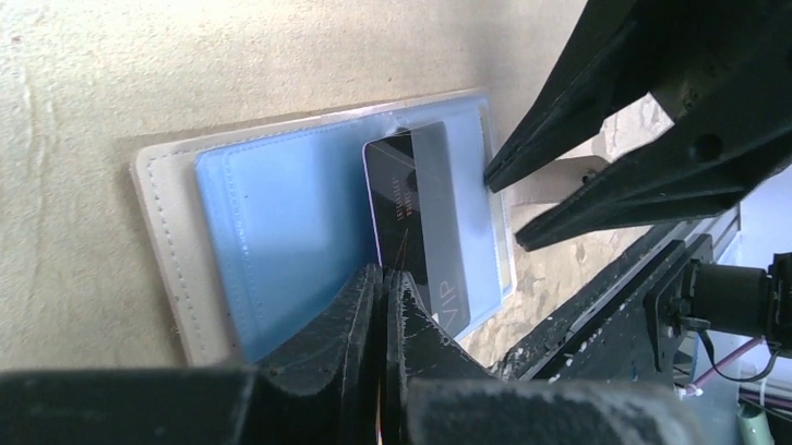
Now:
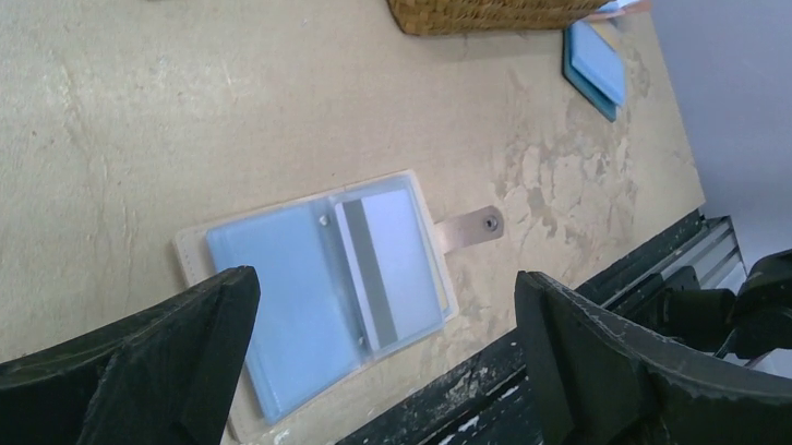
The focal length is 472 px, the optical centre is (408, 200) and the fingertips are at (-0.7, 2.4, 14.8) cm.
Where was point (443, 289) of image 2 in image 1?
[504, 256]
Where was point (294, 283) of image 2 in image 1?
[316, 245]
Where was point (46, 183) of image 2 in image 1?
out of view
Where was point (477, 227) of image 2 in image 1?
[570, 178]
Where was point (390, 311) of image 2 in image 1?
[463, 280]
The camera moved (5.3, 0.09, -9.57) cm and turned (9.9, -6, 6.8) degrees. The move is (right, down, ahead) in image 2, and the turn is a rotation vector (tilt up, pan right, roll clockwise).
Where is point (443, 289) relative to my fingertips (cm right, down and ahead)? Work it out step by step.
Same point in image 1: (504, 256)
Lens distortion: small
Corrected for the turn = (504, 256) rotated by (-9.9, 6, -6.8) degrees = (573, 328)
Disparity in x = 573 - 443 = 130 px
Pixels from centre = 573 - 408 = 165 px
Depth = (focal length * move right - pixels from centre * move ahead) / disparity = (472 * 5.3 - 165 * (-9.57)) / 130 = (2501.6 - (-1579.05)) / 130 = 4080.65 / 130 = 31.4 cm
Right of the camera = (x - centre x) * depth / focal length = (443 - 408) * 31.4 / 472 = 2.3 cm
Down from the camera = (y - centre y) * depth / focal length = (289 - 200) * 31.4 / 472 = 5.9 cm
From the fingertips = (right, down, depth) - fingertips = (2.3, 5.9, 31.4) - (-0.7, 2.4, 14.8) = (3.0, 3.5, 16.6) cm
If I closed now, would that point be between the fingertips? no
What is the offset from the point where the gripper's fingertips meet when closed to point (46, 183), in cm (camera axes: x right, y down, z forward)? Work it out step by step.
Same point in image 1: out of view, so can't triangulate
Depth ~ 19.3 cm
Right of the camera ~ -15.0 cm
Down from the camera ~ -0.7 cm
From the fingertips = (right, down, depth) - fingertips = (-15.0, -0.7, 19.3) - (-0.7, 2.4, 14.8) = (-14.3, -3.1, 4.5) cm
If I closed now, would that point be between the fingertips? no
